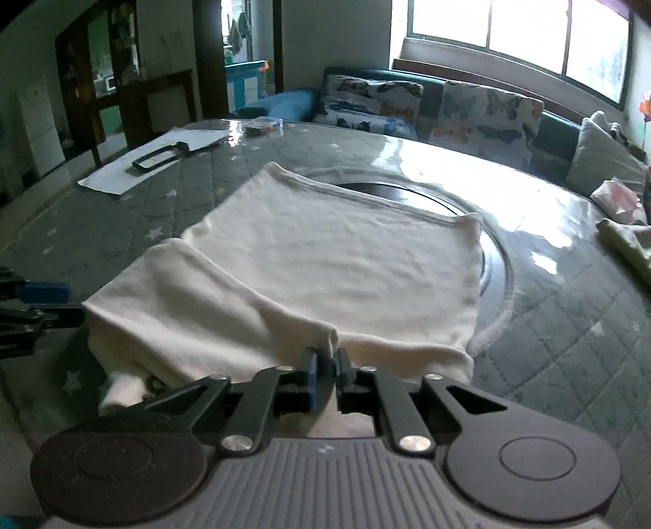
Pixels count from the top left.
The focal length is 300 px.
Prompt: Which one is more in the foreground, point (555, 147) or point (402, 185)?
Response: Point (402, 185) is closer to the camera.

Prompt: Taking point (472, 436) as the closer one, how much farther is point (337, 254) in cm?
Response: My estimate is 22.0 cm.

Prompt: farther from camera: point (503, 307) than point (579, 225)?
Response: no

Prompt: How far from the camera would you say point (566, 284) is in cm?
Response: Estimated at 25.2 cm.

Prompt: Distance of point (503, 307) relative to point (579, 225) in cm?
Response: 29.3 cm

